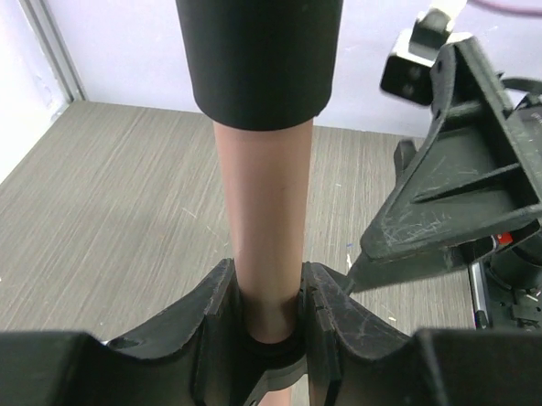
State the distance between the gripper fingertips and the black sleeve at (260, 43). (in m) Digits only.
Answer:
0.098
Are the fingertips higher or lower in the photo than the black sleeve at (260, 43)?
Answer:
lower
